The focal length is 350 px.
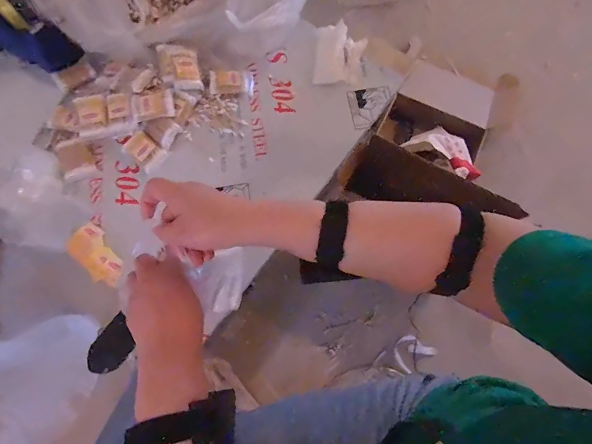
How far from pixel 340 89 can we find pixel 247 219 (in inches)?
18.07

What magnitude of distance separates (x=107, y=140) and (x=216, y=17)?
33.7 cm

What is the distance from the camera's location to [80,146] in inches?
25.99

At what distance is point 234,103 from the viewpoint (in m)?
0.704

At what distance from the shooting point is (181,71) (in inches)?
25.89

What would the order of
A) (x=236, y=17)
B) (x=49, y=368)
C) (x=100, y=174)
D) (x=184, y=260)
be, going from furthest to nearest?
(x=49, y=368) > (x=100, y=174) > (x=236, y=17) > (x=184, y=260)

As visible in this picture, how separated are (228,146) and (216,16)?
0.931 ft

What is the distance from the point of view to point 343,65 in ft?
2.382

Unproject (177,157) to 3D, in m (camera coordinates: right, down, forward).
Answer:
(-0.228, -0.125, 0.674)

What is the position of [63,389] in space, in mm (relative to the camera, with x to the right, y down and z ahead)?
(-668, 480, 1004)

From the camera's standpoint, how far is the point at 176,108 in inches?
26.33

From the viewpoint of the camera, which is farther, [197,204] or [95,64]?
[95,64]

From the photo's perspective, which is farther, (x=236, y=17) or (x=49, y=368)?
(x=49, y=368)

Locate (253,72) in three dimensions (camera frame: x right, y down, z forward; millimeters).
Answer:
(-90, -313, 728)

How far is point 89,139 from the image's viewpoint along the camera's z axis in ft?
2.172

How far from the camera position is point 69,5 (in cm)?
63.7

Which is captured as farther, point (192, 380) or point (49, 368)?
point (49, 368)

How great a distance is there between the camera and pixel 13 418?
0.945 metres

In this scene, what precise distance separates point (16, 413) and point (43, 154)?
762 mm

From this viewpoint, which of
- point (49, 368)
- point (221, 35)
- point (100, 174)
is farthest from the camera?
point (49, 368)

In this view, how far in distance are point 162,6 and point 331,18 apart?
4.076 feet

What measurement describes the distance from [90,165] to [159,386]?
50.7 centimetres

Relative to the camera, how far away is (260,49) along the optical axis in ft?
2.449
